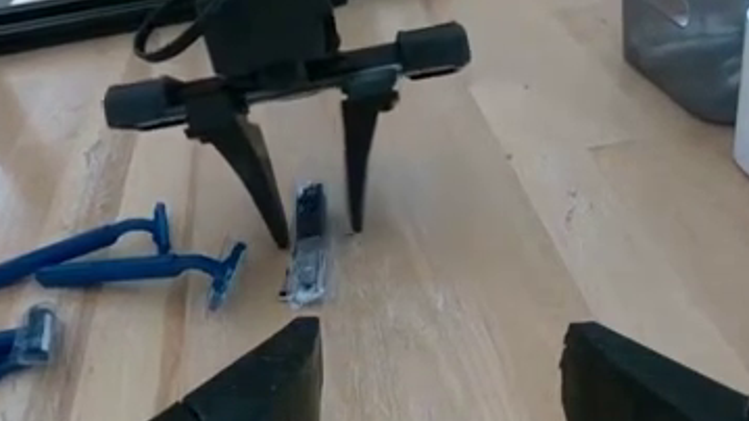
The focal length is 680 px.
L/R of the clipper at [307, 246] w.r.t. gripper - left
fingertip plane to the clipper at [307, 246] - 9.3 in
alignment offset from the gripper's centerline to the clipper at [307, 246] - left 1.8 in; down 3.1 in
